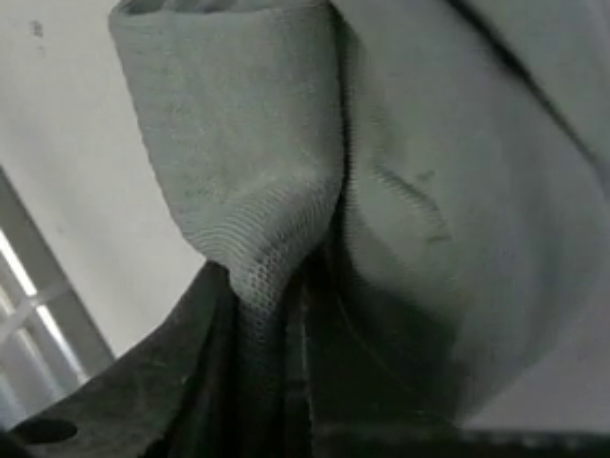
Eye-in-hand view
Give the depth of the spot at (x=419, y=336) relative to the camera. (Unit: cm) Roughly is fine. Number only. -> 12
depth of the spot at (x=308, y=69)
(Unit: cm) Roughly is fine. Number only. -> 12
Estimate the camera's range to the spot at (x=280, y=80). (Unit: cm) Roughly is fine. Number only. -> 12
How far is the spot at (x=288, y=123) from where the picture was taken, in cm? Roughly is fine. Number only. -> 13
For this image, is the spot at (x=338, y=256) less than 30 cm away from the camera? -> Yes
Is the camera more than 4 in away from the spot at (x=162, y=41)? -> Yes
